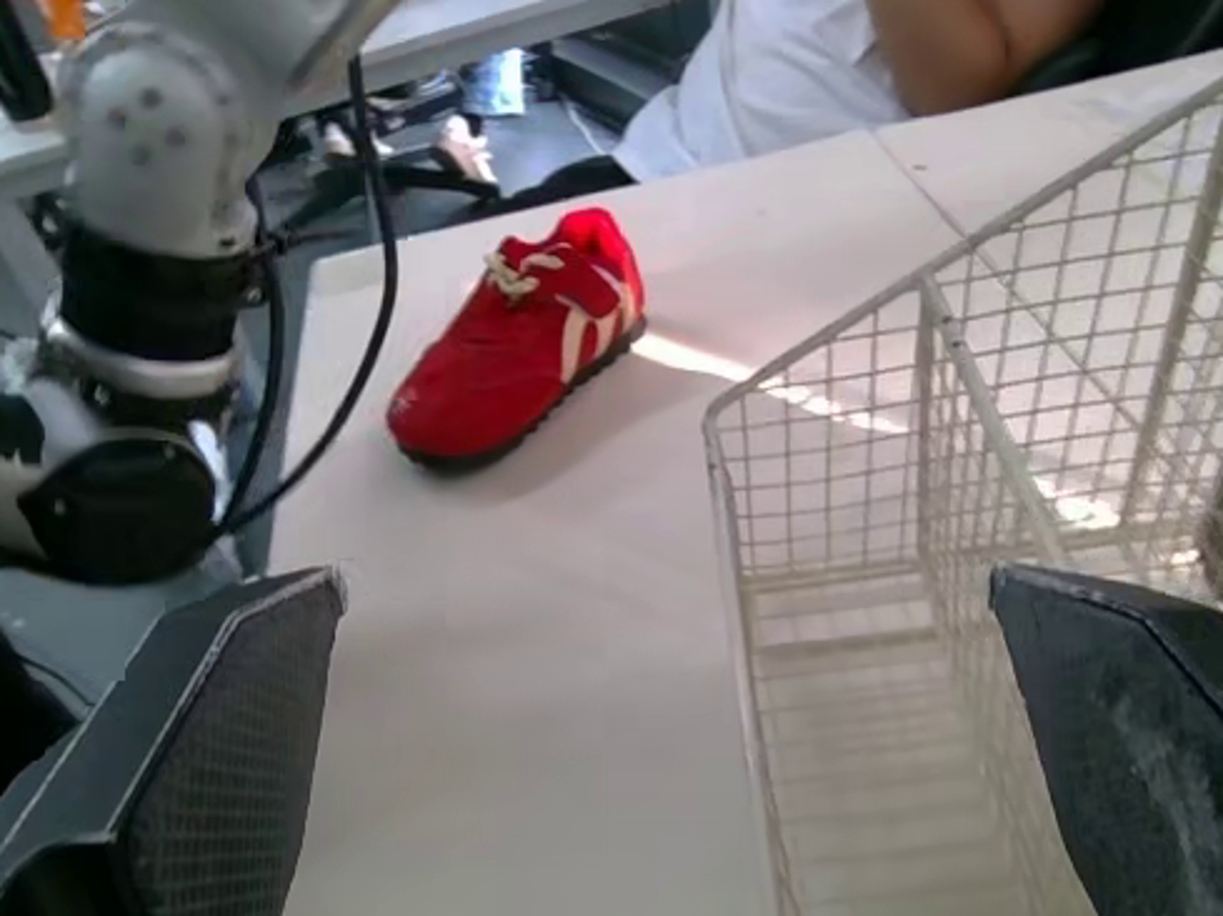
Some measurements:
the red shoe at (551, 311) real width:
72 millimeters
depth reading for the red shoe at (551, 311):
471 millimeters
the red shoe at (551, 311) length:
155 millimeters
